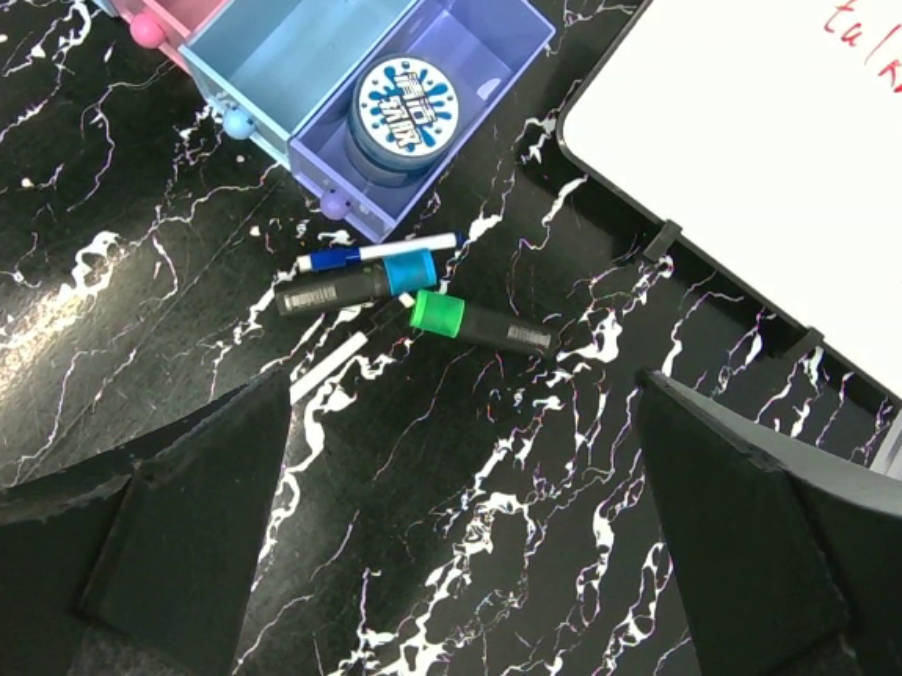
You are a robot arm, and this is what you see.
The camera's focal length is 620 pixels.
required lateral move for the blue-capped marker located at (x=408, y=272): left
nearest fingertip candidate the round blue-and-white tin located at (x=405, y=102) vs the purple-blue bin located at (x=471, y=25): round blue-and-white tin
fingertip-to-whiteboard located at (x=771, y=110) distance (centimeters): 35
